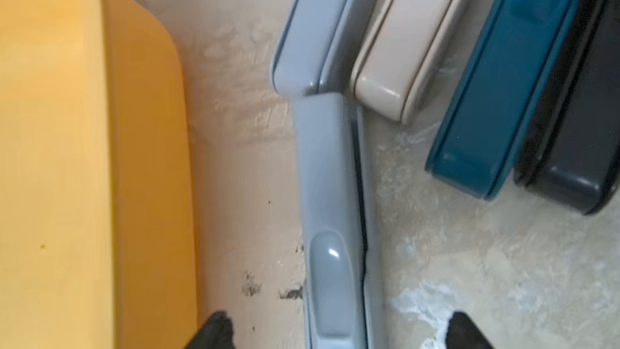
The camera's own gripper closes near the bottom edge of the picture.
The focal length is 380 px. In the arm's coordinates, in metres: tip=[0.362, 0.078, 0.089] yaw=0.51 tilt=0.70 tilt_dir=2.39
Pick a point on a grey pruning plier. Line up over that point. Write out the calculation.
Grey pruning plier: at (340, 261)
Spot straight below the gripper: (372, 301)
Error right in the image ≈ -0.010 m
Error up in the image ≈ 0.013 m
Image right, in the arm's axes = (cos(yaw), sin(yaw)) = (cos(0.51), sin(0.51)) = (0.873, 0.488)
Image up, in the arm's axes = (-sin(yaw), cos(yaw)) = (-0.488, 0.873)
Move = error right × image right + error up × image up = -0.010 × (0.873, 0.488) + 0.013 × (-0.488, 0.873) = (-0.015, 0.006) m
Target = tip + move = (0.362, 0.078) + (-0.015, 0.006) = (0.347, 0.084) m
Distance to move = √((-0.015)² + 0.006²) = 0.016 m
Lined up before moving (within 0.02 m)? 0.016 < 0.02, so yes
